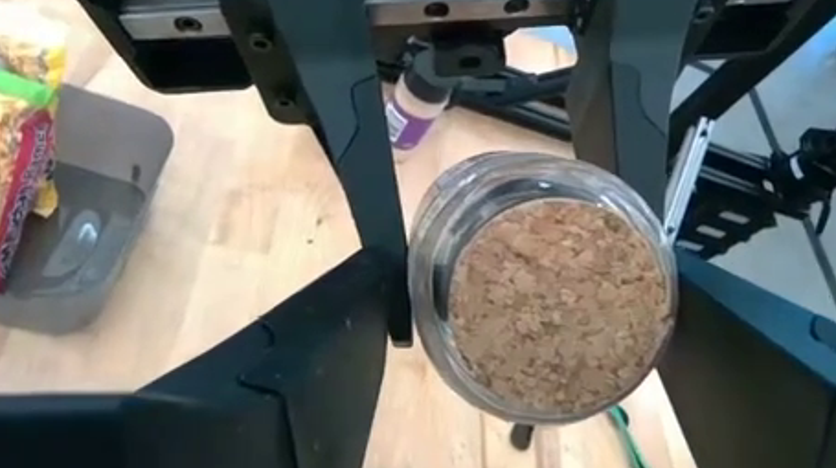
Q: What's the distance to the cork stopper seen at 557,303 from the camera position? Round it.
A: 3 in from the camera.
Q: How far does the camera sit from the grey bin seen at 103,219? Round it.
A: Somewhere near 17 in.
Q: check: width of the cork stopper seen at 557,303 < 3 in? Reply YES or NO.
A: YES.
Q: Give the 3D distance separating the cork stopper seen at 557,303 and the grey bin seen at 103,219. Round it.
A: Approximately 17 in.
